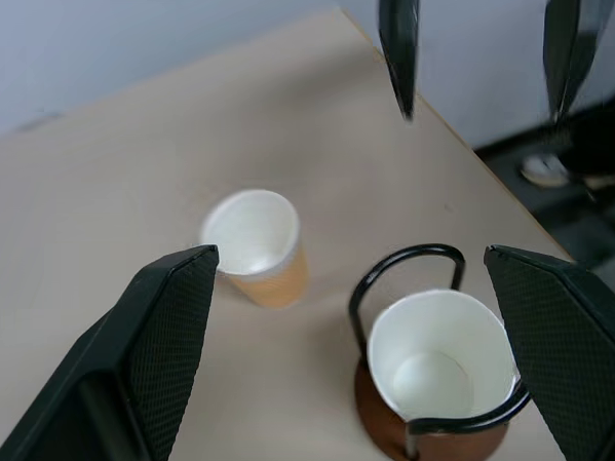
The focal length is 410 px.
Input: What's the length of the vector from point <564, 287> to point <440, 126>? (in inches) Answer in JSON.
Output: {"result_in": 14.9}
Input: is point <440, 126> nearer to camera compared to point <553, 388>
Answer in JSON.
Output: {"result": false}
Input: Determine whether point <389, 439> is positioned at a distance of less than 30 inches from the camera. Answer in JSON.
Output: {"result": true}
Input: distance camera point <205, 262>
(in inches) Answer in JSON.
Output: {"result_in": 3.8}
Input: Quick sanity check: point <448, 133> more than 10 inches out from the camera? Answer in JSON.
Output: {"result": true}
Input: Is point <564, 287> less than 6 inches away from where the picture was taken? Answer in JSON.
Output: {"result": true}
